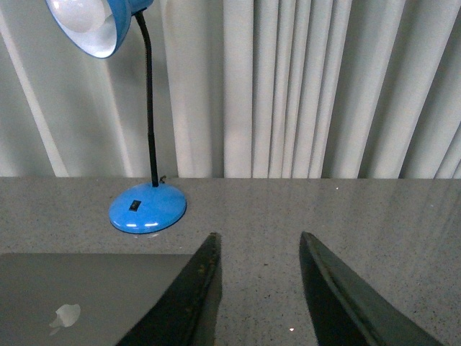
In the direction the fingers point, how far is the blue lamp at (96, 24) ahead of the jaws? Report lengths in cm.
30.8
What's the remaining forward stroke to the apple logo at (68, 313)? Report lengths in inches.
5.5
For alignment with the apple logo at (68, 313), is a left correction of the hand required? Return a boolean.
true
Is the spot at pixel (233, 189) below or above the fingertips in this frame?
above
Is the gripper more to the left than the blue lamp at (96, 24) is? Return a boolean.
false
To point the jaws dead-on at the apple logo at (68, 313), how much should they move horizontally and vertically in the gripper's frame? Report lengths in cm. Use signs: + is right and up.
[-20.7, -24.9]
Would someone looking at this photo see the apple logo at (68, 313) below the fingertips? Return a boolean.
true
